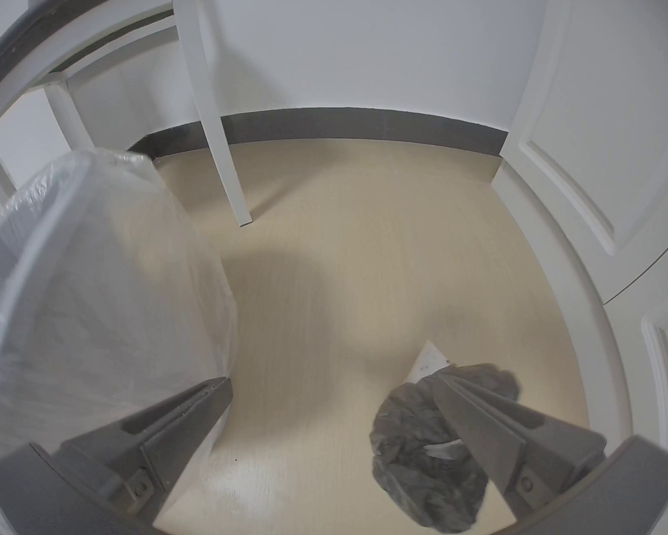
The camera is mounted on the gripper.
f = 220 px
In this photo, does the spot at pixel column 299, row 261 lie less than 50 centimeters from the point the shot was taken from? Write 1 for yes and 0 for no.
1
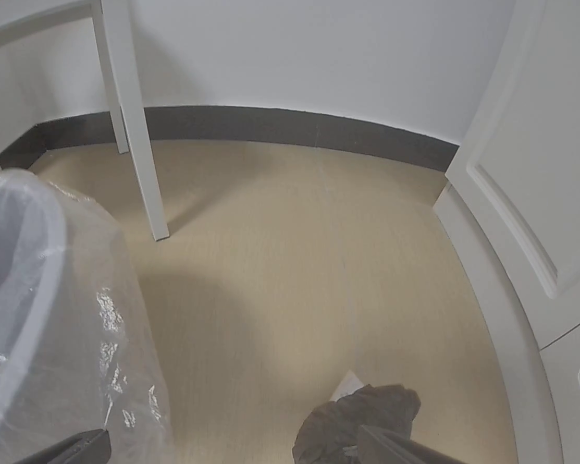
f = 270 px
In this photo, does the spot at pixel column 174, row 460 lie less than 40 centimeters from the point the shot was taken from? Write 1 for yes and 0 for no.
1
